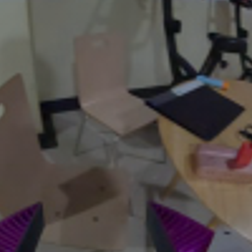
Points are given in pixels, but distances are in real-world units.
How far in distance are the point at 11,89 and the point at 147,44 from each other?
5.735 ft

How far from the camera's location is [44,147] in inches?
63.71

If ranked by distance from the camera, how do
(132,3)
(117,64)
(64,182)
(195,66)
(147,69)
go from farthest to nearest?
(195,66) → (147,69) → (132,3) → (117,64) → (64,182)

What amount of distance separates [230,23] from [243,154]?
8.698 feet

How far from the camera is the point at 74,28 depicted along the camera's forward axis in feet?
5.758

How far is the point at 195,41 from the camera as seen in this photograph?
7.710ft

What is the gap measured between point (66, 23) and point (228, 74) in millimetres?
2259

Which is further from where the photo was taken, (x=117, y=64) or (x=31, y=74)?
(x=117, y=64)

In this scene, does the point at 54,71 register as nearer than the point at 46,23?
No

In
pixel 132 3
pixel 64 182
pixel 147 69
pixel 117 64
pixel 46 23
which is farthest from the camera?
pixel 147 69

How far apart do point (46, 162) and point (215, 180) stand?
0.721 meters

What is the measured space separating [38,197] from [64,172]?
6.67 inches

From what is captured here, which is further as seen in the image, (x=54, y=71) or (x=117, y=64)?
(x=54, y=71)

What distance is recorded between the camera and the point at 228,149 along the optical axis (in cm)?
49.1

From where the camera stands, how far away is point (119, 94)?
5.121ft

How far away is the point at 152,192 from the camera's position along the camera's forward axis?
1.379 metres

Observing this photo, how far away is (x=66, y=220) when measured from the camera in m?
0.728

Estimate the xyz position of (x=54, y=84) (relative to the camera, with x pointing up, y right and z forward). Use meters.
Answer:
(0.391, -0.663, 1.960)

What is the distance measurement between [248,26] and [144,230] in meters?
2.942

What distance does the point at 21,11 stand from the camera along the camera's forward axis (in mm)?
1085

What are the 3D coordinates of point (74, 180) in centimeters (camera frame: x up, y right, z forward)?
(-22.9, -21.2, 89.1)

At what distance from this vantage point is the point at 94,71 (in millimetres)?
1352

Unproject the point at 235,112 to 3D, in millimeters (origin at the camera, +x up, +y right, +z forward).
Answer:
(47, 393, 714)
